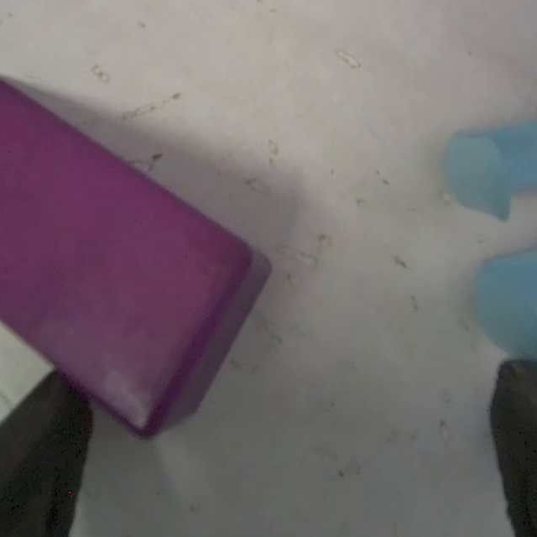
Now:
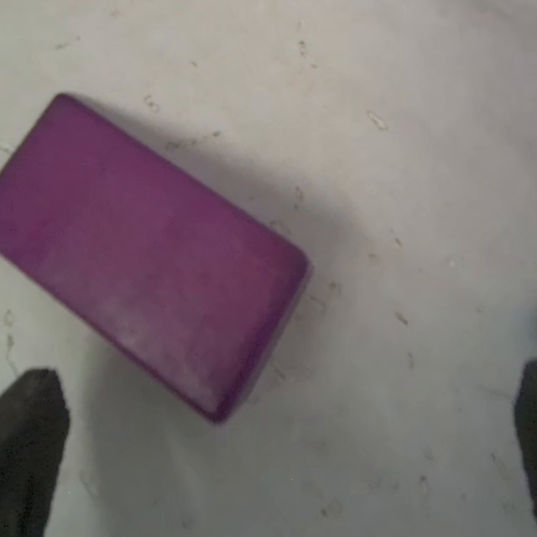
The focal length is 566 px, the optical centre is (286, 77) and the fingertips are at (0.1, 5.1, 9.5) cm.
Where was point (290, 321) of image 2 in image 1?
[258, 299]
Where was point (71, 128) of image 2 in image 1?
out of view
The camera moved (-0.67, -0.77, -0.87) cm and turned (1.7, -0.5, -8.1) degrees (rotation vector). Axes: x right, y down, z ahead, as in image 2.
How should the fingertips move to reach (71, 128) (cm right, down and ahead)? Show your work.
In image 1: out of view, so can't triangulate
Depth by eye ≈ 10.5 cm
Right of the camera = (x − centre x) × depth ÷ focal length = (71 − 286) × 10.5 ÷ 566 = -4.0 cm
Down from the camera = (y − centre y) × depth ÷ focal length = (128 − 77) × 10.5 ÷ 566 = 0.9 cm
Offset = (right, down, depth) − fingertips = (-4.0, 0.9, 10.5) − (0.1, 5.1, 9.5) = (-4.1, -4.2, 1.0) cm
Between the fingers? no
